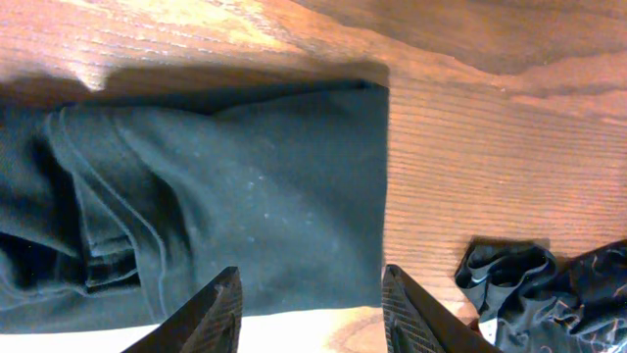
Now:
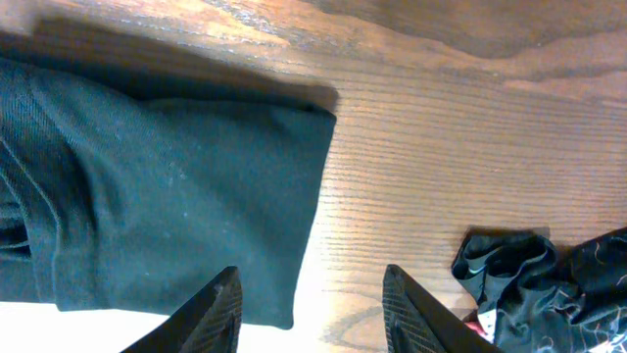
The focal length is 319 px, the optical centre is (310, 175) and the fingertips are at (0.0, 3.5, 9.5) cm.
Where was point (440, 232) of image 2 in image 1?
[445, 242]
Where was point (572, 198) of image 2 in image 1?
[572, 211]
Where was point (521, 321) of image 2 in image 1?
[521, 330]
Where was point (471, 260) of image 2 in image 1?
[474, 269]
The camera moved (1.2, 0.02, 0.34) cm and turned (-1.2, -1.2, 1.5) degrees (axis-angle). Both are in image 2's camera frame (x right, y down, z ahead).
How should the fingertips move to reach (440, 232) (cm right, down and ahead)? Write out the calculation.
Same point in image 1: (445, 242)
Lens distortion: small
Without the rotation = (445, 242) rotated by (1.2, 1.2, -1.5) degrees = (454, 232)
Disparity in x = 454 - 440 = 14 px
Pixels from centre = 454 - 310 = 144 px
Depth = (focal length * move right - pixels from centre * move ahead) / disparity = (319 * 1.2 - 144 * 0.34) / 14 = (382.8 - 48.96) / 14 = 333.84 / 14 = 23.8 cm
Right of the camera = (x - centre x) * depth / focal length = (440 - 310) * 23.8 / 319 = 9.7 cm
Down from the camera = (y - centre y) * depth / focal length = (232 - 175) * 23.8 / 319 = 4.3 cm
From the fingertips = (right, down, depth) - fingertips = (9.7, 4.3, 23.8) - (0.0, 3.5, 9.5) = (9.7, 0.8, 14.3) cm
Between the fingers? no
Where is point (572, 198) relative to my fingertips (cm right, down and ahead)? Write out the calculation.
Same point in image 1: (572, 211)
Lens distortion: small
Without the rotation = (572, 211) rotated by (1.2, 1.2, -1.5) degrees = (584, 198)
Disparity in x = 584 - 572 = 12 px
Pixels from centre = 584 - 310 = 274 px
Depth = (focal length * move right - pixels from centre * move ahead) / disparity = (319 * 1.2 - 274 * 0.34) / 12 = (382.8 - 93.16) / 12 = 289.64 / 12 = 24.1 cm
Right of the camera ~ 20.1 cm
Down from the camera ~ 1.8 cm
From the fingertips = (right, down, depth) - fingertips = (20.1, 1.8, 24.1) - (0.0, 3.5, 9.5) = (20.1, -1.7, 14.6) cm
Between the fingers? no
